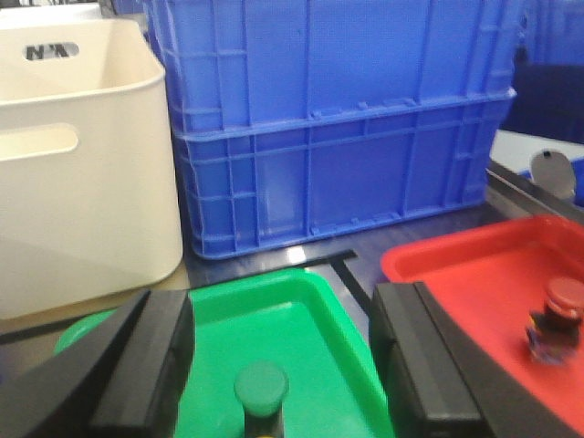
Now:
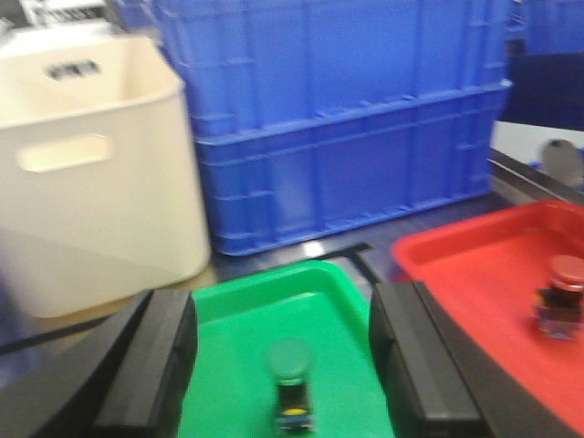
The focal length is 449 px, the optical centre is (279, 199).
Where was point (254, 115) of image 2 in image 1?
[243, 111]
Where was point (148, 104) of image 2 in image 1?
[127, 94]
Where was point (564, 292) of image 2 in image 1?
[560, 317]
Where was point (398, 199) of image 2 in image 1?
[390, 206]
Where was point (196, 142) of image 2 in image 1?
[178, 137]
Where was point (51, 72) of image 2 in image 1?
[28, 52]
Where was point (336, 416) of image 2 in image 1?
out of view
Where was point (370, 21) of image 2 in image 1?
[373, 18]
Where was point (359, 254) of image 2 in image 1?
[344, 263]
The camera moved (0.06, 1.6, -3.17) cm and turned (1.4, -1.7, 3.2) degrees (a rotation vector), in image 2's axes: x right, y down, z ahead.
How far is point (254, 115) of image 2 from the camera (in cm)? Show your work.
Match in image 1: (243, 111)
Lens distortion: small
Without the rotation = (243, 111) rotated by (-1.4, 1.7, -3.2) degrees = (252, 124)
Disparity in y = 124 - 115 = 9 px, too small to triangulate
Depth ≈ 50.3 cm
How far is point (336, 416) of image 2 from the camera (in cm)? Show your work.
Match in image 1: out of view, so can't triangulate
Depth ≈ 37.9 cm
